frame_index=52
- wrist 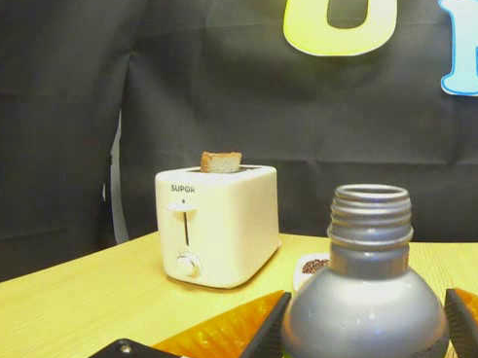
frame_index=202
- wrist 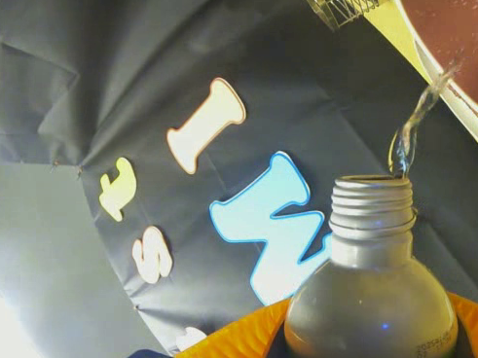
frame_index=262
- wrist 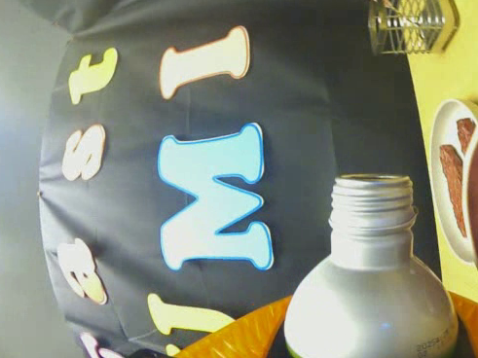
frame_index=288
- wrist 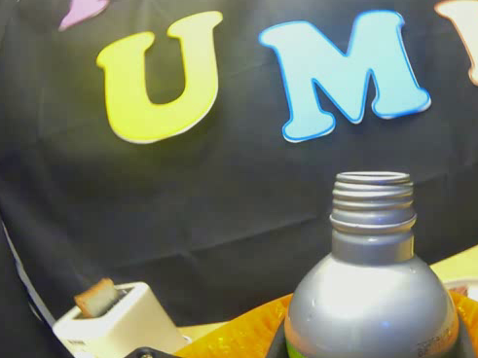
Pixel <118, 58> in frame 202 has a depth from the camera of 90 centimeters.
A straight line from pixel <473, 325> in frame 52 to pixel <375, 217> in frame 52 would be 7 centimeters long.
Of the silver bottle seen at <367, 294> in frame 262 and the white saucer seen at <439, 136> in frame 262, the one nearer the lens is the silver bottle.
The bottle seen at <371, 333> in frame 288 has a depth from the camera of 8 centimeters.
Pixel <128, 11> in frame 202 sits 74 centimeters from the camera.
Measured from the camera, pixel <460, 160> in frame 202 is 45 centimeters away.
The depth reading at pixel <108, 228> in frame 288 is 64 centimeters.
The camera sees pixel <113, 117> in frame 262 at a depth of 89 centimeters.
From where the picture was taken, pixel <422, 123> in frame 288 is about 55 centimeters away.
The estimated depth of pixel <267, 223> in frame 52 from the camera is 47 centimeters.
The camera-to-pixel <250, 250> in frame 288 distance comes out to 59 centimeters.
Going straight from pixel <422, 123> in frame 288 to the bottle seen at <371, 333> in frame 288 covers 60 centimeters.
